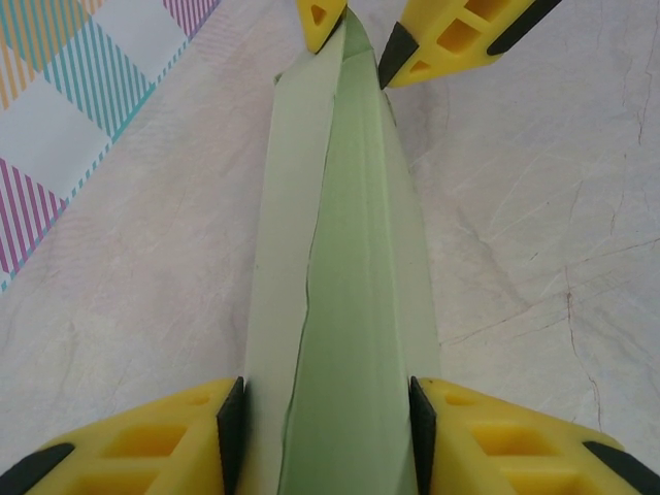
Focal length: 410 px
Input: What's the planar correction from the current tool axis to the paper box at (351,258) in cm? Just the number. Positive means left and up.
Output: [-1, +3]
Input: Would moving the gripper 4 cm in its pointing direction leave it still before the paper box at (351,258)? Return a boolean.
Output: False
